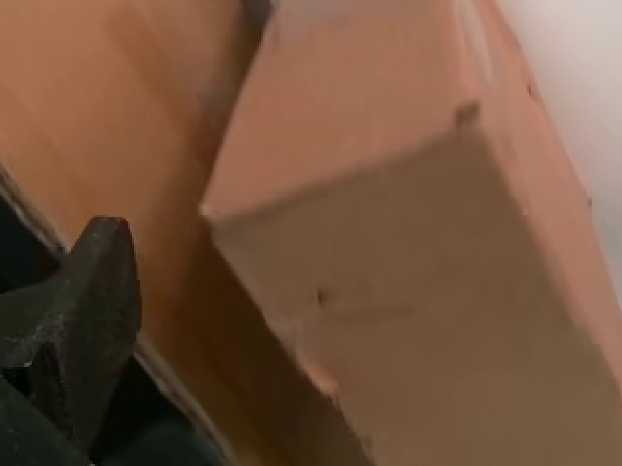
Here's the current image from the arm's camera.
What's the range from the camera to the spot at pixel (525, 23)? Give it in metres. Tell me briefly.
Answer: I'd say 0.365m.
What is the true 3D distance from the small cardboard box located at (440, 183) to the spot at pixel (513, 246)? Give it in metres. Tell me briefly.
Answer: Just about 0.018m.
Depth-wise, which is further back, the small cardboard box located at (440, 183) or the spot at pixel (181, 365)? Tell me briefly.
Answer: The spot at pixel (181, 365), I'd say.
